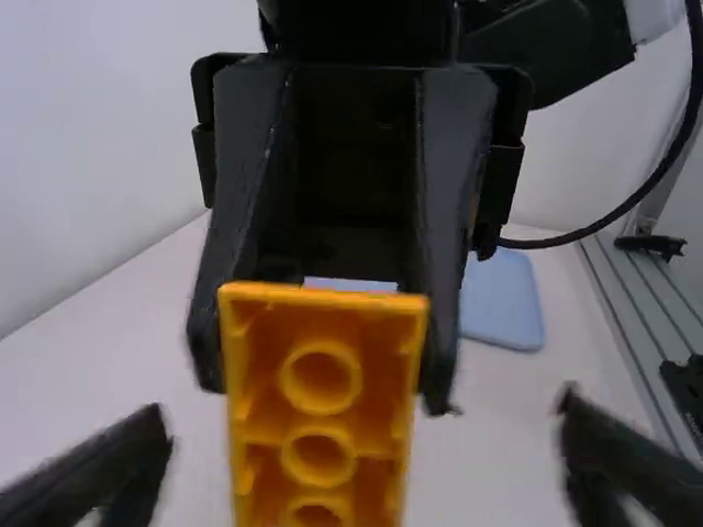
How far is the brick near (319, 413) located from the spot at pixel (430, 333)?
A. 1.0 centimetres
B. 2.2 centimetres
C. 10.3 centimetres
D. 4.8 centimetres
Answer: B
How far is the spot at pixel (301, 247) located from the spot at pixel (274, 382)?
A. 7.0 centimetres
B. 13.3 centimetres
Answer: A
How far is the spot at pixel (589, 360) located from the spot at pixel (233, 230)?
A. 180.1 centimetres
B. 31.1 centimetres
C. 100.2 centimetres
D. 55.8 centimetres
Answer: D
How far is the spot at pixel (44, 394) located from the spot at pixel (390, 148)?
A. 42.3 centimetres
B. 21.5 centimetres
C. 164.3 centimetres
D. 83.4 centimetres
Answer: A
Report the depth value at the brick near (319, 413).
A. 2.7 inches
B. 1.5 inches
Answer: A
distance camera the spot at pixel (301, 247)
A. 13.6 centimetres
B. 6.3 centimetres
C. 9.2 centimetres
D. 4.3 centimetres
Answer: A
